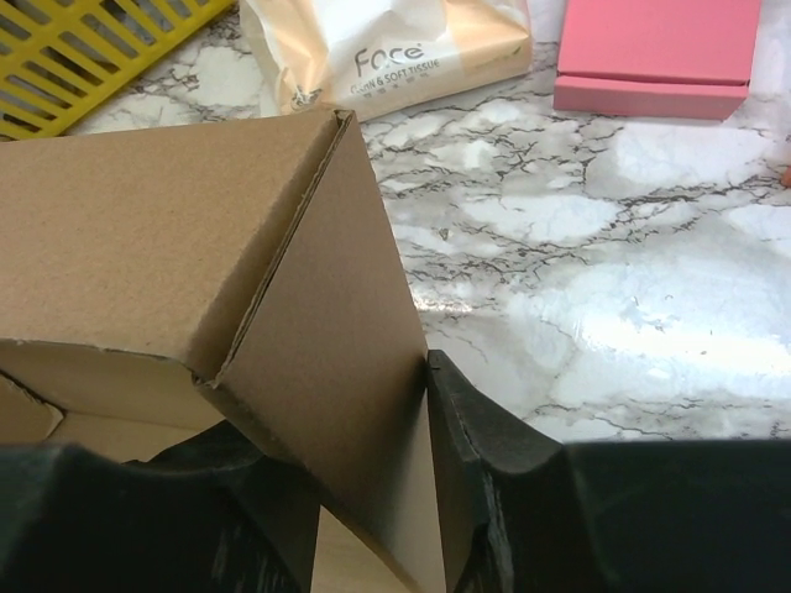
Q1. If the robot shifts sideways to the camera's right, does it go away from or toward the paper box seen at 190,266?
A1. Away from

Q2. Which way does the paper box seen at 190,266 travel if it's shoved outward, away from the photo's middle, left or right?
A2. Left

